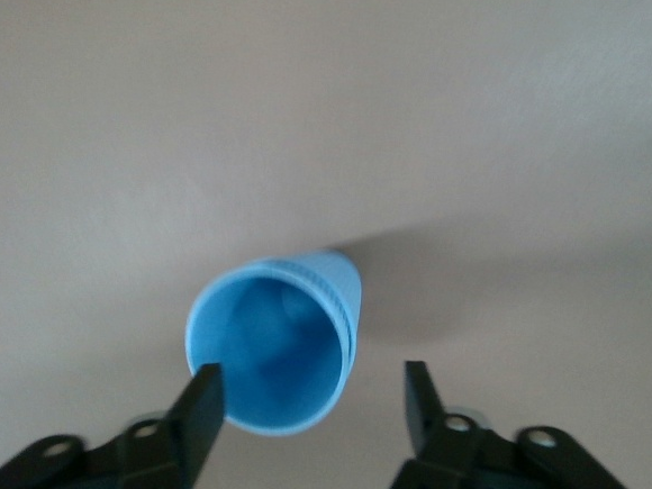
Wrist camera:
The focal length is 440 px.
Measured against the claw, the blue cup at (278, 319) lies left.
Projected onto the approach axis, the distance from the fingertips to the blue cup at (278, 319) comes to 4.8 inches.
